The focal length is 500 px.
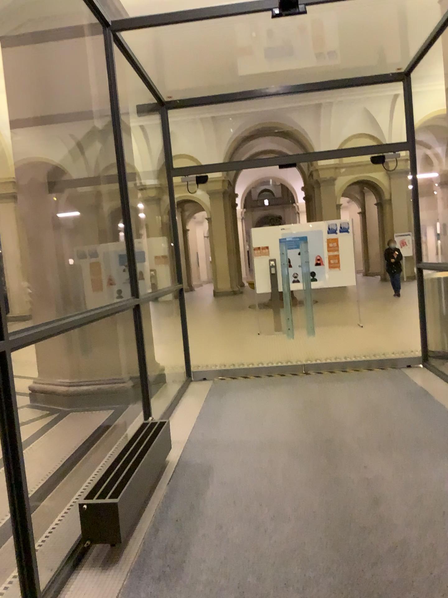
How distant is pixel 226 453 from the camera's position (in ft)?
11.6

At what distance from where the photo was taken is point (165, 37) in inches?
159

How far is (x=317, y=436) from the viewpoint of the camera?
3.71m

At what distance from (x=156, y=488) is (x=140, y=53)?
3434 millimetres

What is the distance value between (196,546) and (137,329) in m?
1.75

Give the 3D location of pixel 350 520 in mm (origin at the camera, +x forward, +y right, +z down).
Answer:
(2523, 644, 1157)

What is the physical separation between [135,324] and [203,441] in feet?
3.37

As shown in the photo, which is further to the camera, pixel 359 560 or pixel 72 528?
pixel 72 528

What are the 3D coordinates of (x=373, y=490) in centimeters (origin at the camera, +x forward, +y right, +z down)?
(282, 85, 112)

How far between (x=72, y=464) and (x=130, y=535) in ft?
1.96

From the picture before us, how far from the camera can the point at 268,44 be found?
14.2 ft

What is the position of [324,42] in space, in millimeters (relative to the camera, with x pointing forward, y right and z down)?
(4336, 883, -2179)

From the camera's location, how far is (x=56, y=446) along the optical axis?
4047mm

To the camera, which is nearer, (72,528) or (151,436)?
(72,528)

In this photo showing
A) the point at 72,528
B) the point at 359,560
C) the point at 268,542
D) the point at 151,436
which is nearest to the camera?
the point at 359,560

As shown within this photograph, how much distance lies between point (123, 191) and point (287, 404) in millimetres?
2358

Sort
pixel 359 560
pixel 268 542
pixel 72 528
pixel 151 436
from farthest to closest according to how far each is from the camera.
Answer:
pixel 151 436 → pixel 72 528 → pixel 268 542 → pixel 359 560

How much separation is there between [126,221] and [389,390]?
2830mm

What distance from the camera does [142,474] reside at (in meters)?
3.03

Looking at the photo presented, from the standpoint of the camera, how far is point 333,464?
3205 millimetres

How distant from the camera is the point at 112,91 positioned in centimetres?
380

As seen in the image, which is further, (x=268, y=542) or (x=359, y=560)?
(x=268, y=542)

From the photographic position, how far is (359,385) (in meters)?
4.89
